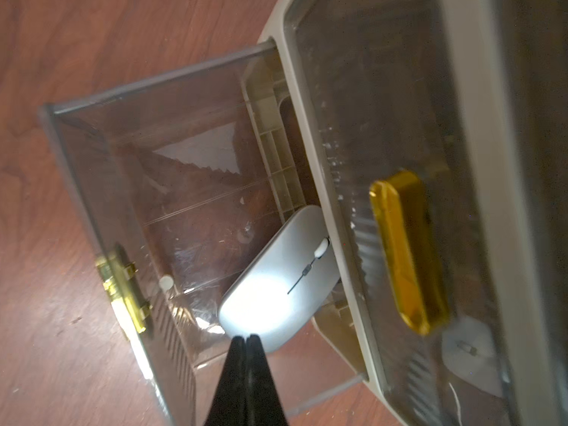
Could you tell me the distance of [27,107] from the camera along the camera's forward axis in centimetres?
14.3

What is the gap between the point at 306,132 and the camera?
12.2 centimetres

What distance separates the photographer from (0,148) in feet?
0.455

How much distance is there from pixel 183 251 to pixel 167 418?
97 millimetres

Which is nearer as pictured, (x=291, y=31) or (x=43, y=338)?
(x=291, y=31)

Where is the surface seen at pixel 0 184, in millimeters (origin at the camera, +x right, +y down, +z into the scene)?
(-182, -17, 140)

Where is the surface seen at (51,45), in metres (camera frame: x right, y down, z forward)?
(-0.151, -0.102, 0.145)

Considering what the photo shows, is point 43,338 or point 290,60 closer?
point 290,60

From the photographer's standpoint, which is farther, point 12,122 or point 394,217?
point 12,122

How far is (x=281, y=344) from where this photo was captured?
0.187 m

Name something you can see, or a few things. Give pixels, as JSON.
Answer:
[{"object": "clear drawer", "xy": [86, 172]}]

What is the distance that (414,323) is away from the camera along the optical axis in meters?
0.091

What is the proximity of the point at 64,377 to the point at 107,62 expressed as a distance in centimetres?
20.8

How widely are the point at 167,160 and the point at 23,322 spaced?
0.141m

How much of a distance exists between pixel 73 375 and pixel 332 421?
22.9cm

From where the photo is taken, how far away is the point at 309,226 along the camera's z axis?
18.1 cm

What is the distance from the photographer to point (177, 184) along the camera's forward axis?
180mm

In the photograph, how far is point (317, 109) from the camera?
0.116 meters
